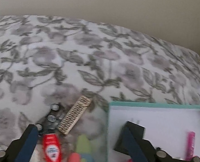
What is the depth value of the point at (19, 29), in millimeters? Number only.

360

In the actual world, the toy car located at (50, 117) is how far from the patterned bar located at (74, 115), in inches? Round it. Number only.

2

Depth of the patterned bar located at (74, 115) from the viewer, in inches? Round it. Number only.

9

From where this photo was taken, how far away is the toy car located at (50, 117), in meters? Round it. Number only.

0.20

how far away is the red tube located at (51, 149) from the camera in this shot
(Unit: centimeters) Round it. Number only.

18

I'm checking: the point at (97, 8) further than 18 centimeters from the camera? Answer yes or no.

yes

